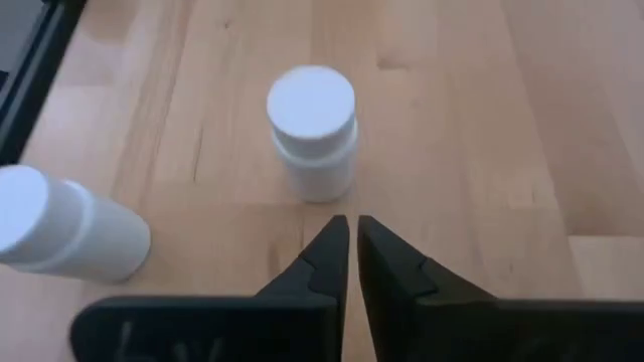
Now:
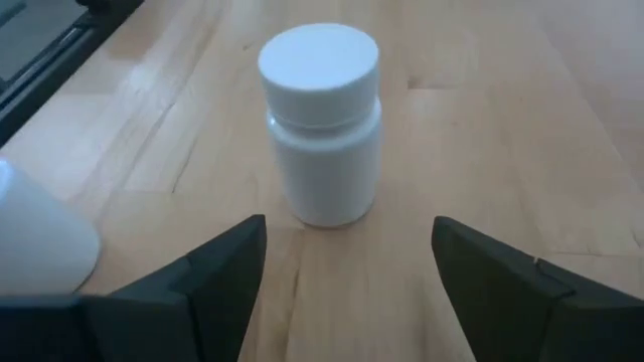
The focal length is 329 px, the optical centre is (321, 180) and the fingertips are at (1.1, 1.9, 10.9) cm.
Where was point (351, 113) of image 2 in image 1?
[335, 145]
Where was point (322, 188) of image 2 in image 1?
[316, 184]
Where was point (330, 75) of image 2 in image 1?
[320, 125]
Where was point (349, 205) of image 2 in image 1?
[335, 190]
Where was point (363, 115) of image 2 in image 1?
[344, 142]
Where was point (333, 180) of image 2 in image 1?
[324, 180]
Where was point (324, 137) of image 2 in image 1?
[316, 157]
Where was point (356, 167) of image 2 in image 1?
[339, 173]
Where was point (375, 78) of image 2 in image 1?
[352, 119]
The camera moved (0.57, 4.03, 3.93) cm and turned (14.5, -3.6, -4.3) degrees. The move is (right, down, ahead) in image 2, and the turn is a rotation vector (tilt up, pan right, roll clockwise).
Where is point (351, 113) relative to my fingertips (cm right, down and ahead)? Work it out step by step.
Match in image 1: (335, 145)
Lens distortion: small
Without the rotation = (335, 145) rotated by (-14.5, 3.6, 4.3) degrees = (355, 231)
Parallax in y = 231 − 113 = 118 px
Pixels from centre = 231 − 180 = 51 px
Depth = (focal length × move down − pixels from centre × move ahead) / parallax = (329 × 4.03 − 51 × 3.93) / 118 = (1325.87 − 200.43) / 118 = 1125.44 / 118 = 9.5 cm
Right of the camera = (x − centre x) × depth / focal length = (351 − 321) × 9.5 / 329 = 0.9 cm
Down from the camera = (y − centre y) × depth / focal length = (113 − 180) × 9.5 / 329 = -1.9 cm
From the fingertips = (right, down, depth) − fingertips = (0.9, -1.9, 9.5) − (1.1, 1.9, 10.9) = (-0.2, -3.8, -1.4) cm
Between the fingers? no
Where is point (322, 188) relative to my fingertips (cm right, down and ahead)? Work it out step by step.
Match in image 1: (316, 184)
Lens distortion: small
Without the rotation = (316, 184) rotated by (-14.5, 3.6, 4.3) degrees = (333, 270)
Parallax in y = 270 − 188 = 82 px
Pixels from centre = 270 − 180 = 90 px
Depth = (focal length × move down − pixels from centre × move ahead) / parallax = (329 × 4.03 − 90 × 3.93) / 82 = (1325.87 − 353.7) / 82 = 972.17 / 82 = 11.9 cm
Right of the camera = (x − centre x) × depth / focal length = (322 − 321) × 11.9 / 329 = 0.0 cm
Down from the camera = (y − centre y) × depth / focal length = (188 − 180) × 11.9 / 329 = 0.3 cm
From the fingertips = (right, down, depth) − fingertips = (0.0, 0.3, 11.9) − (1.1, 1.9, 10.9) = (-1.1, -1.6, 1.0) cm
Between the fingers? maybe
